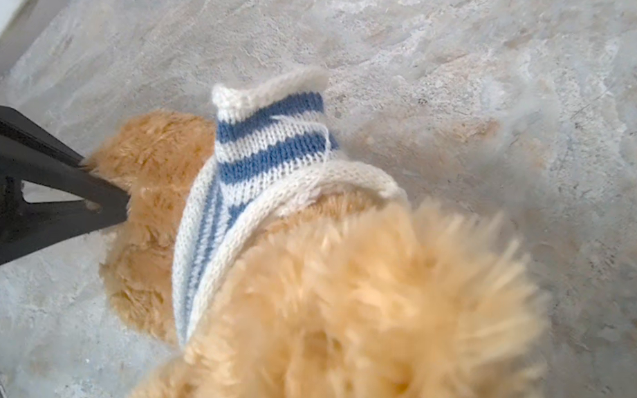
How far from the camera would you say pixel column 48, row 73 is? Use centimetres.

52.9 cm

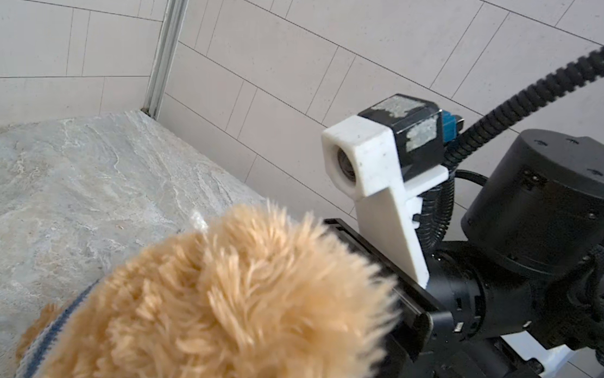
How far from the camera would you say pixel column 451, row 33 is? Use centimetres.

68.9 cm

